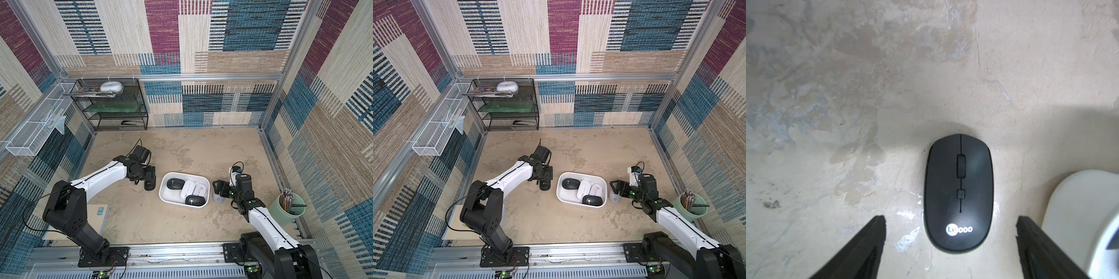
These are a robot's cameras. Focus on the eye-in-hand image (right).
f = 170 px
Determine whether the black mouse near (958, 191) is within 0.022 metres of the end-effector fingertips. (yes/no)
no

